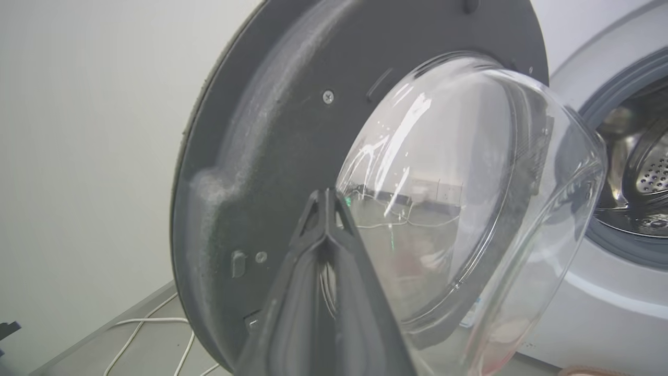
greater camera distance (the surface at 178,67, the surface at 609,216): The surface at 178,67
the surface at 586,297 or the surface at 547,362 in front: The surface at 586,297
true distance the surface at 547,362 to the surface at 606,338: 13.8 cm
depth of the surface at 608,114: 35.5 cm
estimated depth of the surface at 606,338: 43.8 cm
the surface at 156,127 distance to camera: 63.7 cm
